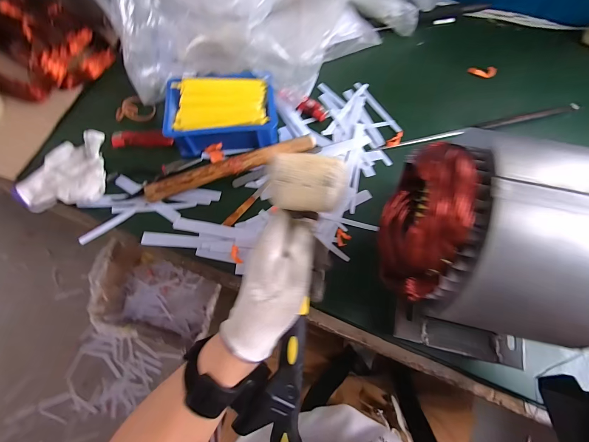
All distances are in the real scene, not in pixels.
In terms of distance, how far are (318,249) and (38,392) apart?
143.5cm

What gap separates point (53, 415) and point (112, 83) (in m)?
1.199

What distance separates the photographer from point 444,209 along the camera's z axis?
17.7 centimetres

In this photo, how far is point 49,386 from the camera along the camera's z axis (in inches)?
43.00

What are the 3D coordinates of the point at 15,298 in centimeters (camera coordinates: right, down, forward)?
(-126.9, 35.3, 127.5)

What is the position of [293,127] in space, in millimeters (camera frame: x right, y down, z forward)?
(-1, -140, 420)

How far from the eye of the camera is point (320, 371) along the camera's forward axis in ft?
1.702

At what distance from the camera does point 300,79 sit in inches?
16.95

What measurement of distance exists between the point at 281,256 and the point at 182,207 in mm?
216

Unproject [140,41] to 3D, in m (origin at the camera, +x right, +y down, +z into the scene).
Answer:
(-0.212, -0.247, 0.384)

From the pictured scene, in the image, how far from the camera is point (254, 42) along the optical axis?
14.92 inches

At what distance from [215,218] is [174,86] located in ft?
0.631

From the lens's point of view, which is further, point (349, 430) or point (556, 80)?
point (556, 80)

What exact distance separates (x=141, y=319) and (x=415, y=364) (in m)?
0.903

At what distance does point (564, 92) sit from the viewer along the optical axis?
1.473 ft

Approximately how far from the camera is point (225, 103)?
14.84 inches

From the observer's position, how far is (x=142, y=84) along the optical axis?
1.387 feet

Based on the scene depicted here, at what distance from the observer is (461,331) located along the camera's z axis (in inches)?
11.77

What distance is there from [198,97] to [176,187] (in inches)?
4.94

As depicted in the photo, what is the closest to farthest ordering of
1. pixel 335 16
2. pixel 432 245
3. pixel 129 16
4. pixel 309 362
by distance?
1. pixel 432 245
2. pixel 129 16
3. pixel 335 16
4. pixel 309 362

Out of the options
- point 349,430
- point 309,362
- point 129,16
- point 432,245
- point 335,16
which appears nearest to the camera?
point 432,245

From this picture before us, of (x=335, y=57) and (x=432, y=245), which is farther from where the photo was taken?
(x=335, y=57)

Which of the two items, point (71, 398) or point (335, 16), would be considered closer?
point (335, 16)
